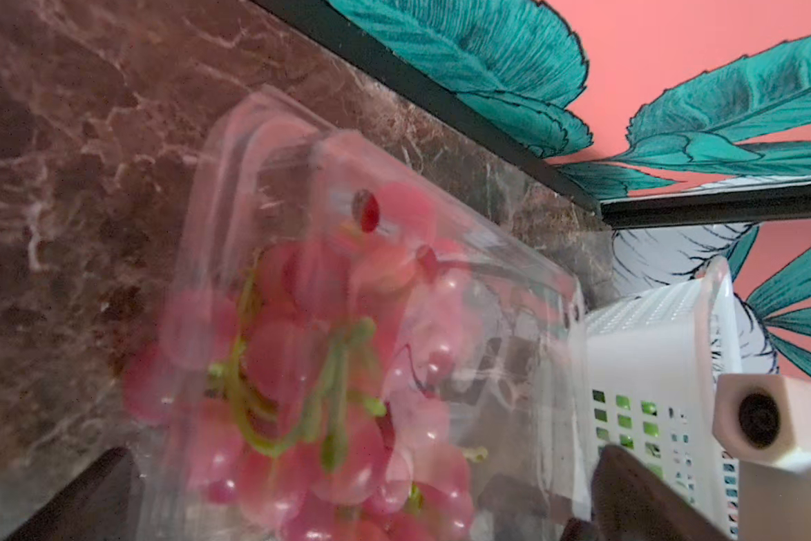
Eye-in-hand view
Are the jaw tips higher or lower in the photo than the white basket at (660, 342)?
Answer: lower
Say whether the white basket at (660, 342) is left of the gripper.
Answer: nope
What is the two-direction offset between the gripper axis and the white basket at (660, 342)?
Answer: right by 6.5 in; down by 3.5 in
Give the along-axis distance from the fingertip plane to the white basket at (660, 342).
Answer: 5.3 in
